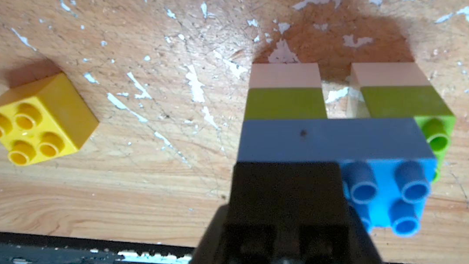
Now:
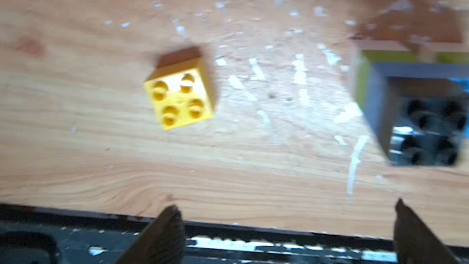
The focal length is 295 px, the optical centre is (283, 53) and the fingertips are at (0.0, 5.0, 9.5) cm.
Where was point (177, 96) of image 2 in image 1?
[21, 130]
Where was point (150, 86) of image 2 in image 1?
out of view
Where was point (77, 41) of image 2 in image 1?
out of view
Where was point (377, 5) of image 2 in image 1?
out of view
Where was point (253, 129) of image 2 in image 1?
[153, 152]
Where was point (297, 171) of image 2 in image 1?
[217, 194]
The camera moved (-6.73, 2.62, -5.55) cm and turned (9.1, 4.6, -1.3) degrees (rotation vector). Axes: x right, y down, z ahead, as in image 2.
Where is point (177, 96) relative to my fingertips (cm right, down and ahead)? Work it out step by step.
Same point in image 1: (21, 130)
Lens distortion: small
Corrected for the turn = (21, 130) rotated by (-9.1, -4.6, 1.3) degrees = (-45, 184)
Parallax in x = -45 - 177 = -222 px
Pixels from centre = -45 - 283 = -328 px
Depth = (focal length * move right - pixels from centre * move ahead) / parallax = (295 * (-6.73) - (-328) * (-5.55)) / (-222) = (-1985.35 - 1820.4) / (-222) = -3805.75 / (-222) = 17.1 cm
Right of the camera ≈ -6.2 cm
Down from the camera ≈ 2.3 cm
From the fingertips = (right, down, depth) - fingertips = (-6.2, 2.3, 17.1) - (0.0, 5.0, 9.5) = (-6.2, -2.7, 7.6) cm
Between the fingers? no
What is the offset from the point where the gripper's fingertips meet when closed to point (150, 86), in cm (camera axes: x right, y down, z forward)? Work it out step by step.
Same point in image 1: out of view, so can't triangulate
Depth ≈ 17.1 cm
Right of the camera = (x - centre x) * depth / focal length = (150 - 283) * 17.1 / 295 = -7.7 cm
Down from the camera = (y - centre y) * depth / focal length = (86 - 53) * 17.1 / 295 = 1.9 cm
From the fingertips = (right, down, depth) - fingertips = (-7.7, 1.9, 17.1) - (0.0, 5.0, 9.5) = (-7.7, -3.1, 7.6) cm
Between the fingers? no
